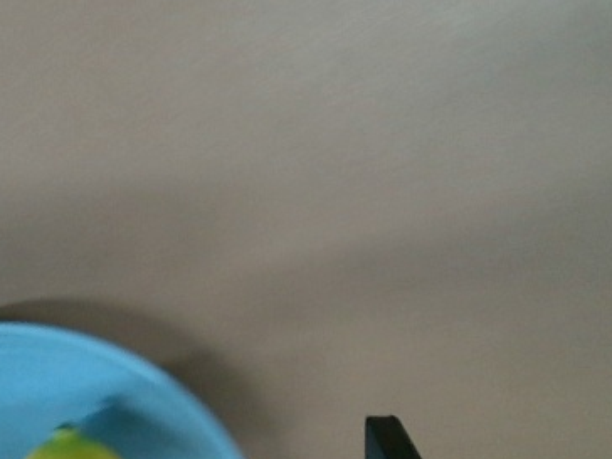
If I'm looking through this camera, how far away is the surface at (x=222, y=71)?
Roughly 0.247 m.
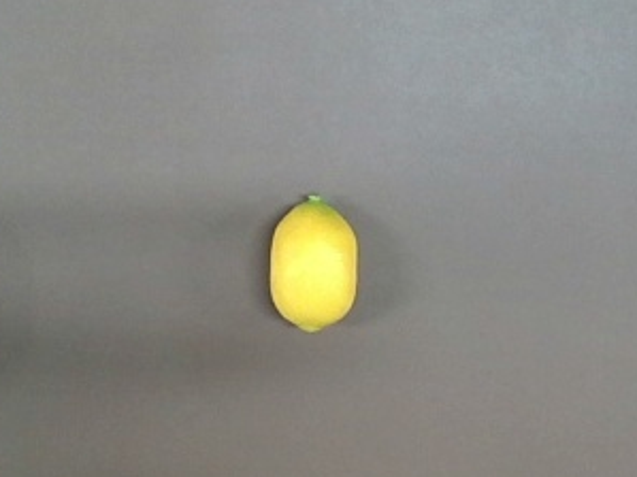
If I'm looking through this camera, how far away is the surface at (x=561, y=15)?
Roughly 0.564 m.
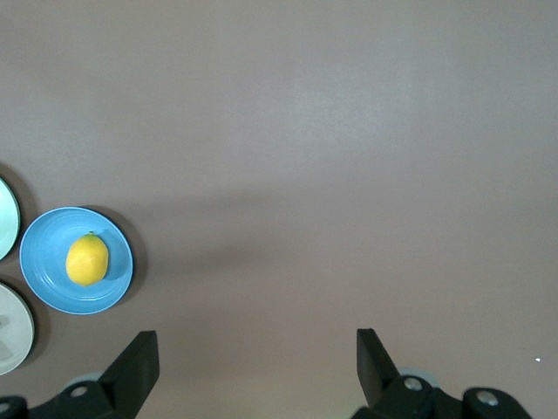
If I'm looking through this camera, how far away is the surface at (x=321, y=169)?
Roughly 0.585 m.
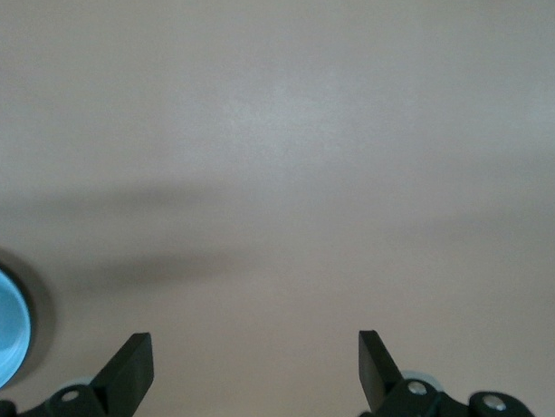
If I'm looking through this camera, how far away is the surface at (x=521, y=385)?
Roughly 0.566 m.
